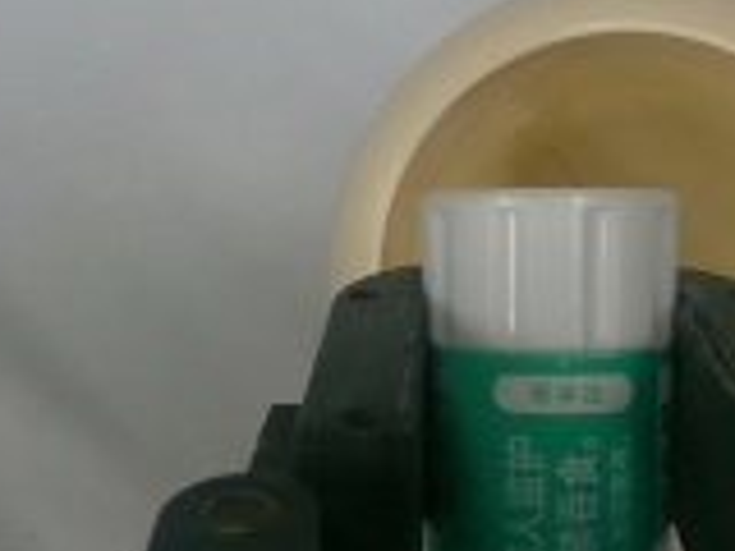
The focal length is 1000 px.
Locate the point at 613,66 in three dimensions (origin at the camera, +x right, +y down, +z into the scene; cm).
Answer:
(4.1, -3.5, 16.3)

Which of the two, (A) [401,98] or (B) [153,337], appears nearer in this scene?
(A) [401,98]

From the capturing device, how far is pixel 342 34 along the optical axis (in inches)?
10.71

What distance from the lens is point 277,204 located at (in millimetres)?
277

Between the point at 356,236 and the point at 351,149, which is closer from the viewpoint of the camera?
the point at 356,236

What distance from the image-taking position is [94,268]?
294 millimetres

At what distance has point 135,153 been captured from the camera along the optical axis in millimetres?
290

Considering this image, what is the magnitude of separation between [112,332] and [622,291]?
0.22m

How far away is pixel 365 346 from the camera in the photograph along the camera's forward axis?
0.09 metres

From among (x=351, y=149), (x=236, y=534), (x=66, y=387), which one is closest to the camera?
(x=236, y=534)

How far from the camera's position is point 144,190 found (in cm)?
28.9

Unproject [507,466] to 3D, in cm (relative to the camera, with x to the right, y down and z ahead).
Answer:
(1.3, 1.7, 8.8)

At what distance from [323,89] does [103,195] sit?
0.07 meters

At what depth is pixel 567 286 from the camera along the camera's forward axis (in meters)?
0.09

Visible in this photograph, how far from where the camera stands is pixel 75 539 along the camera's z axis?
0.29 meters

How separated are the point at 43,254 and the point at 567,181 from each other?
0.15m

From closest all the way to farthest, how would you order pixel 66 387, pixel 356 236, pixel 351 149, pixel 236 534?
1. pixel 236 534
2. pixel 356 236
3. pixel 351 149
4. pixel 66 387

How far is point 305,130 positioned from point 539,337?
194mm

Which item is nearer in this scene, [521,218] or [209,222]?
[521,218]

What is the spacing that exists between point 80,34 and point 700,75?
0.20 metres

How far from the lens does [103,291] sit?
29.3cm

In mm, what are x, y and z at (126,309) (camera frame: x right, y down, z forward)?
(-68, 10, 290)
